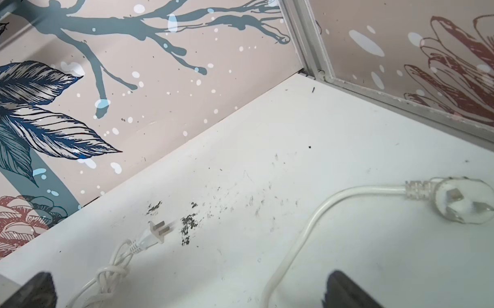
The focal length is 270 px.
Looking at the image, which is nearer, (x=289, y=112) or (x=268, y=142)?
(x=268, y=142)

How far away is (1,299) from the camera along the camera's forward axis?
10.5 cm

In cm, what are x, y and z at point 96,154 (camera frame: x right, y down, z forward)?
(-31.6, 0.4, 52.9)

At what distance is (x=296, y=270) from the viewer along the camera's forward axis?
26.3cm

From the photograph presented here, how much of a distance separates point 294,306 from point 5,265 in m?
0.586

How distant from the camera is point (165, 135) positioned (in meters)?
0.562

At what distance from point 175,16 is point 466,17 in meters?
0.398

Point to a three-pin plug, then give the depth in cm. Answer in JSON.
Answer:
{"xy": [459, 202], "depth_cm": 23.7}

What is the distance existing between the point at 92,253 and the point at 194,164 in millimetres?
207

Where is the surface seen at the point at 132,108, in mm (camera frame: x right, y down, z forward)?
(-233, -85, 519)

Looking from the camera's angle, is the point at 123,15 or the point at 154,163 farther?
the point at 154,163

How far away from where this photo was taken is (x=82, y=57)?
45.1 centimetres

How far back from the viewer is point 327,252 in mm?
265

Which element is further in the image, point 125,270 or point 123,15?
point 123,15

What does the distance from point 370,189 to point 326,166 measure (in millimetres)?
59

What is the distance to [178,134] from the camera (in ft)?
1.867

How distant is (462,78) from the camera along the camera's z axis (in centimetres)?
33.9

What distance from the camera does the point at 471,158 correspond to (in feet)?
0.920
